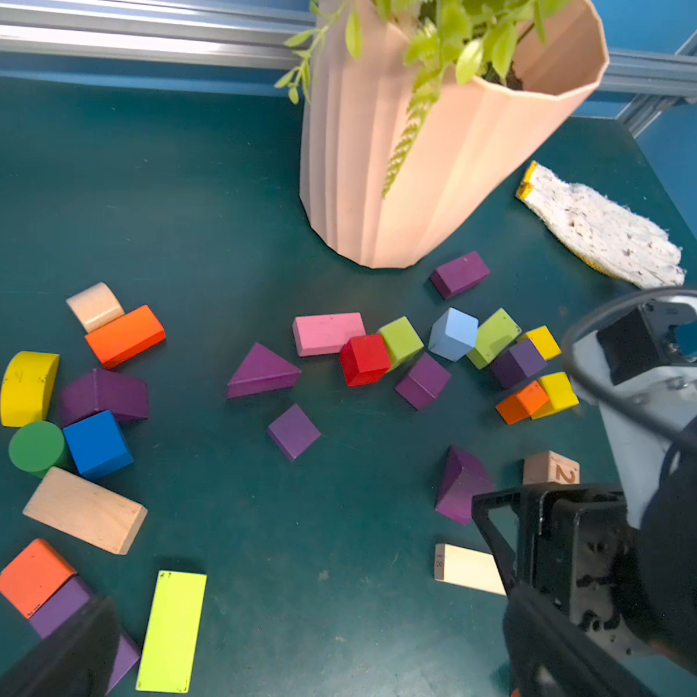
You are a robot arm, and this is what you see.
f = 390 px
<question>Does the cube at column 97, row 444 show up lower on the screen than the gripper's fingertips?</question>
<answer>No.</answer>
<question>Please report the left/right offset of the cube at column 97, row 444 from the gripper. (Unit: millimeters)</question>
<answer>To line the gripper up with the cube at column 97, row 444, it needs to move 132 millimeters left.</answer>
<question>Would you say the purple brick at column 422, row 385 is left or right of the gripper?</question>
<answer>Relative to the gripper, the purple brick at column 422, row 385 is on the right.</answer>
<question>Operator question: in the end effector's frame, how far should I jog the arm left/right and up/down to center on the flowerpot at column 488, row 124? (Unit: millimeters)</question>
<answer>Aligning the claw with the flowerpot at column 488, row 124 in the gripper frame takes 105 millimeters right and 109 millimeters up.</answer>
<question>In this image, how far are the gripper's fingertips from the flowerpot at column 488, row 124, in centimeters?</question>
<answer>The distance from the fingertips to the flowerpot at column 488, row 124 is 25.4 centimeters.</answer>
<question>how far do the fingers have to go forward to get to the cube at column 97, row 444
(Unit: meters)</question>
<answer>Only counting the approach direction, the cube at column 97, row 444 is forward of the fingertip plane by 0.139 meters.</answer>
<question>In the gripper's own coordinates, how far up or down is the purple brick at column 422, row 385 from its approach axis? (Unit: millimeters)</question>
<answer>For the arm to point straight at the purple brick at column 422, row 385, its up/down shift in the end effector's frame is 60 millimeters down.</answer>
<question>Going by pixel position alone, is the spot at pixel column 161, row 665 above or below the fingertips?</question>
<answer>In the picture, the spot at pixel column 161, row 665 is below the fingertips.</answer>
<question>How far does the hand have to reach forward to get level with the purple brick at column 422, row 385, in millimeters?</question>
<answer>Ignoring sideways offset, the purple brick at column 422, row 385 is ahead of the fingertips along the tool axis by 218 millimeters.</answer>
